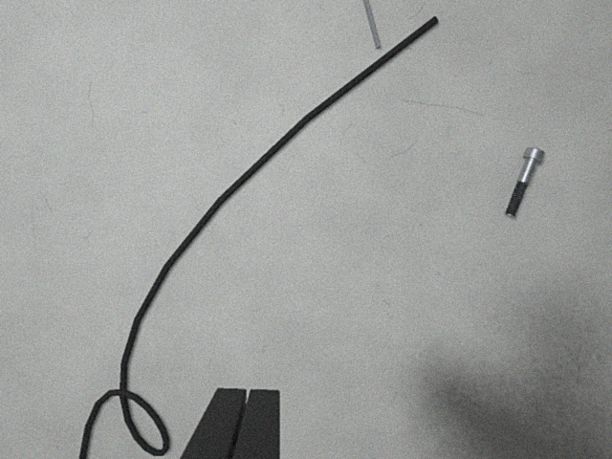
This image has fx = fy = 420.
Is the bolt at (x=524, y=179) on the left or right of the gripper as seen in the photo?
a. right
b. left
a
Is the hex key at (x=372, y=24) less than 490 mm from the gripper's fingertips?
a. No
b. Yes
b
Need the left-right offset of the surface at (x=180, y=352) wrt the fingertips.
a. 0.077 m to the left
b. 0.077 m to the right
a
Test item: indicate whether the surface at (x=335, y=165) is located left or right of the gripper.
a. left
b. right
b
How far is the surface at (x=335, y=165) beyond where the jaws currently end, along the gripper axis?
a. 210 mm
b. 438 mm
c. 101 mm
a
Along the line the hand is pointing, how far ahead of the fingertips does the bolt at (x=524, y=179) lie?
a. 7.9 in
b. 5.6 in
a
